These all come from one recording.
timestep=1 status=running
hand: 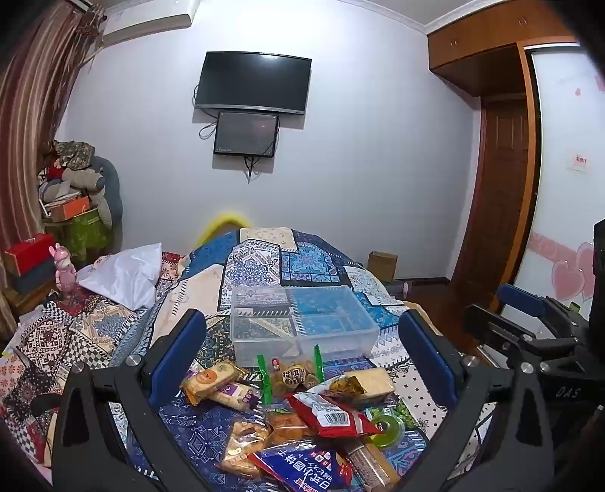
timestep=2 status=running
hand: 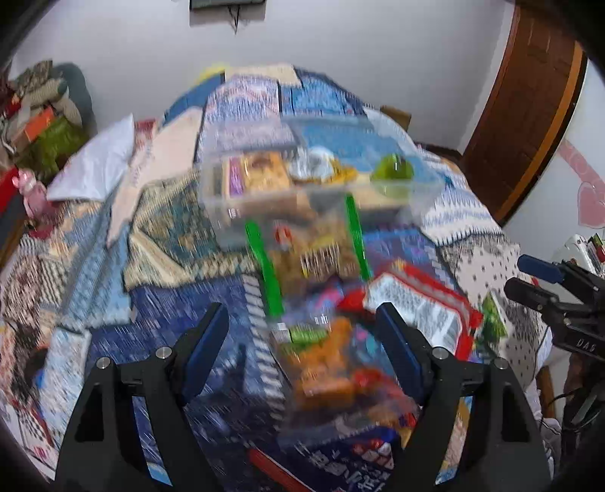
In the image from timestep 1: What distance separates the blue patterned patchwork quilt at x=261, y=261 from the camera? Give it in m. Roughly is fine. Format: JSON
{"answer_m": 0.7}

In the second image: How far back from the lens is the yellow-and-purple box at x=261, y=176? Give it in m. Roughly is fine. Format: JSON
{"answer_m": 0.2}

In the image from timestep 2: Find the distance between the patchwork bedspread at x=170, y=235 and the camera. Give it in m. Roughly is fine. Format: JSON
{"answer_m": 0.2}

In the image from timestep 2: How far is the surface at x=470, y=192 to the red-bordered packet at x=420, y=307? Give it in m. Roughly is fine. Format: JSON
{"answer_m": 0.4}

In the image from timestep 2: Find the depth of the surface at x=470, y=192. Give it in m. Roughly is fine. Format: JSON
{"answer_m": 0.4}

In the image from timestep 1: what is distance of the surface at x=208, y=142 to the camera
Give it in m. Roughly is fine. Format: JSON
{"answer_m": 1.3}

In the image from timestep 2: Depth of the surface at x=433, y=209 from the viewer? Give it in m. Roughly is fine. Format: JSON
{"answer_m": 0.3}

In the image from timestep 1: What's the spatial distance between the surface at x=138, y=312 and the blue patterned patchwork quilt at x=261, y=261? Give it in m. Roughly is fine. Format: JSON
{"answer_m": 0.5}

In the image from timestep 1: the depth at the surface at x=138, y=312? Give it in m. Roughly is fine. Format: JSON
{"answer_m": 0.7}

